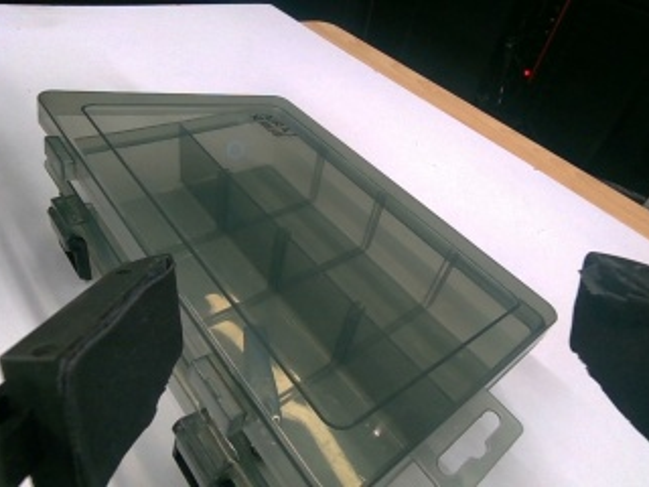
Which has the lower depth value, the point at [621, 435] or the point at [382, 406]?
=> point at [382, 406]
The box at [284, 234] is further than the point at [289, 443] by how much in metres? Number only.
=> 0.089
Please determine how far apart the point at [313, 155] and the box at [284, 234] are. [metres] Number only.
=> 0.083
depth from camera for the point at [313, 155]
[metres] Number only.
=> 0.259
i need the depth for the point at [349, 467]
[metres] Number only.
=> 0.102
